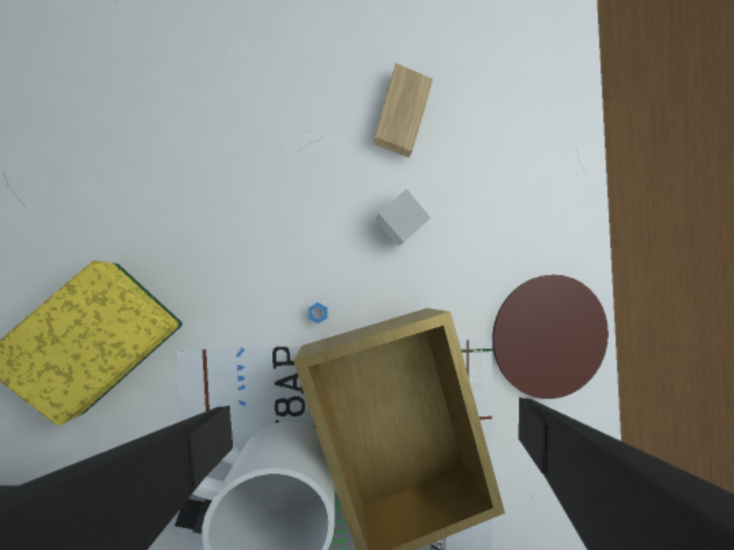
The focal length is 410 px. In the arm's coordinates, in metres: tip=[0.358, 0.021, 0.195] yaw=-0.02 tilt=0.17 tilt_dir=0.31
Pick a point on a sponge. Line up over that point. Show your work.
Sponge: pixel (81, 342)
Spot straight below the gripper: (356, 356)
Error right in the image: about -0.158 m
Error up in the image: about 0.020 m
Image right, in the arm's axes = (cos(yaw), sin(yaw)) = (cos(-0.02), sin(-0.02)) = (1.000, -0.020)
Image up, in the arm's axes = (-sin(yaw), cos(yaw)) = (0.020, 1.000)
Move = error right * image right + error up * image up = -0.158 * (1.000, -0.020) + 0.020 * (0.020, 1.000) = (-0.158, 0.023) m
New position = tip + move = (0.358, 0.021) + (-0.158, 0.023) = (0.200, 0.044) m
Length of the move = sqrt((-0.158)^2 + 0.023^2) = 0.160 m
Lined up already (within 0.02 m)? 0.160 >= 0.02, so no
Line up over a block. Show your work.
Block: pixel (402, 217)
Spot straight below the gripper: (356, 356)
Error right in the image: about 0.032 m
Error up in the image: about 0.096 m
Image right, in the arm's axes = (cos(yaw), sin(yaw)) = (cos(-0.02), sin(-0.02)) = (1.000, -0.020)
Image up, in the arm's axes = (-sin(yaw), cos(yaw)) = (0.020, 1.000)
Move = error right * image right + error up * image up = 0.032 * (1.000, -0.020) + 0.096 * (0.020, 1.000) = (0.034, 0.095) m
New position = tip + move = (0.358, 0.021) + (0.034, 0.095) = (0.392, 0.116) m
Length of the move = sqrt(0.034^2 + 0.095^2) = 0.101 m
Lined up already (within 0.02 m)? 0.101 >= 0.02, so no
